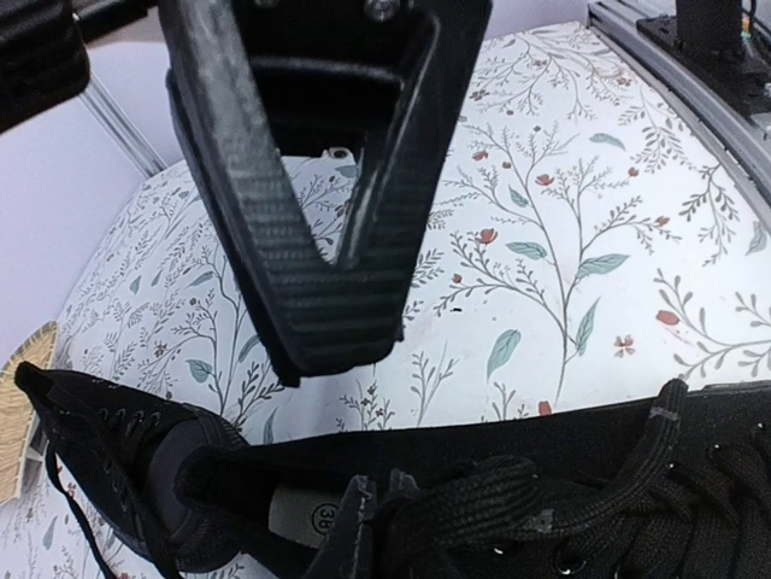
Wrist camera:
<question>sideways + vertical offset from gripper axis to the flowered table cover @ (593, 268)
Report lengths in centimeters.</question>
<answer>right: 10.3 centimeters / up: 1.5 centimeters</answer>
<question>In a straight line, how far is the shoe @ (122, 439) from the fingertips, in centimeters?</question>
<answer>15.6 centimeters</answer>
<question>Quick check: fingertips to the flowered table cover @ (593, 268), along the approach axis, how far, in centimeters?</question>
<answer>10.7 centimeters</answer>
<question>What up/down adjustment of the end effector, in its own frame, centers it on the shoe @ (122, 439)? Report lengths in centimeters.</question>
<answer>down: 5.8 centimeters</answer>
